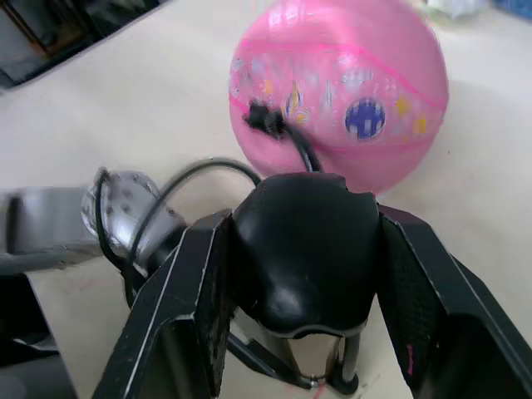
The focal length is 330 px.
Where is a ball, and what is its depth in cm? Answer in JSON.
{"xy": [352, 70], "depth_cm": 21.8}
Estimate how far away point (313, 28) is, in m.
0.228
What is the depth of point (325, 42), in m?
0.222
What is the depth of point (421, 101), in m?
0.237
